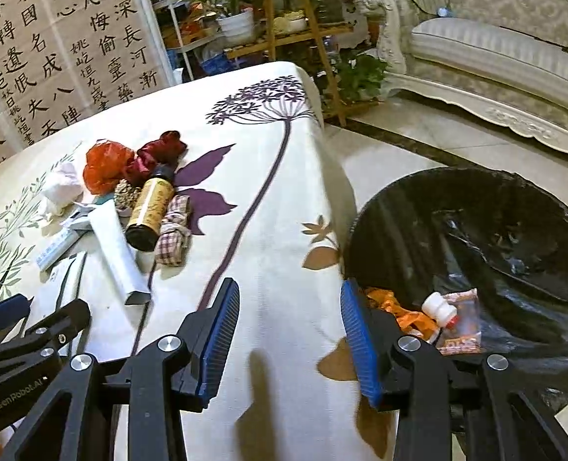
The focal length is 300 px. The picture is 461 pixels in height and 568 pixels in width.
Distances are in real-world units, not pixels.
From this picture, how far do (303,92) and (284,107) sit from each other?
0.157ft

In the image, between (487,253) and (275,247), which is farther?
(487,253)

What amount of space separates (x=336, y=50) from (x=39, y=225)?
7.409 ft

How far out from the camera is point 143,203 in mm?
189

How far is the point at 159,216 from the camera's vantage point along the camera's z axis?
7.39 inches

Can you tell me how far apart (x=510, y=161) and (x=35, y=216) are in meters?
1.53

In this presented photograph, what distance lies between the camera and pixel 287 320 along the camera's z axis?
0.456ft

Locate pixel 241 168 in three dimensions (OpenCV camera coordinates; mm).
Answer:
(-32, -47, 227)

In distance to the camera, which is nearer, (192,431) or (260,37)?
(192,431)

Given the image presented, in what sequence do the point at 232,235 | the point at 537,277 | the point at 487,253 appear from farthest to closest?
the point at 487,253, the point at 537,277, the point at 232,235

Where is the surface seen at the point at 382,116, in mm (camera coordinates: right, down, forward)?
(505, -577, 1414)

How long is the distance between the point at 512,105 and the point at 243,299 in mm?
1481

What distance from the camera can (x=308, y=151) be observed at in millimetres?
226

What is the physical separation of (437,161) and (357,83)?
513 millimetres

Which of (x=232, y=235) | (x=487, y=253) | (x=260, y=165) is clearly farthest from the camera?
(x=487, y=253)

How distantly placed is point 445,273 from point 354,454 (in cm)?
26.1

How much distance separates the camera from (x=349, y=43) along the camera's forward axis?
85.31 inches

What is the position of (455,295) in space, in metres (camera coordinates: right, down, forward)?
(0.180, 0.071, 0.280)

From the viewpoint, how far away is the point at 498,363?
0.06 meters

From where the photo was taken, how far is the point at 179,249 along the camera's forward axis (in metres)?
0.17

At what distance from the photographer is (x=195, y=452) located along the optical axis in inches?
4.00

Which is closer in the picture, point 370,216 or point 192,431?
point 192,431

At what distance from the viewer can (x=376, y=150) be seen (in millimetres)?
1244
